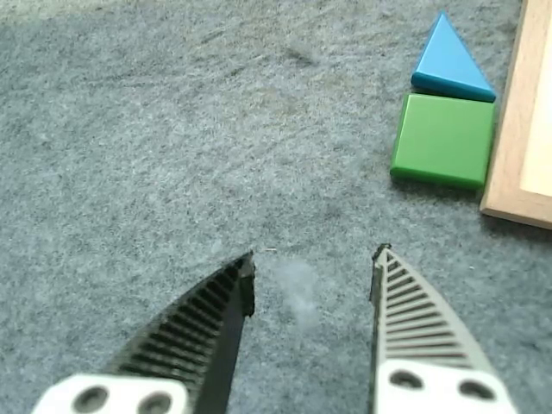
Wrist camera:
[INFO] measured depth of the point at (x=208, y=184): 180 mm
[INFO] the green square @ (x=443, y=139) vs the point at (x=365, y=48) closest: the green square @ (x=443, y=139)
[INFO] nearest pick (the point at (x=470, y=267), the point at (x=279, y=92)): the point at (x=470, y=267)
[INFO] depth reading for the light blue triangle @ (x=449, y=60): 162 mm
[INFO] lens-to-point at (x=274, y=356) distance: 157 mm
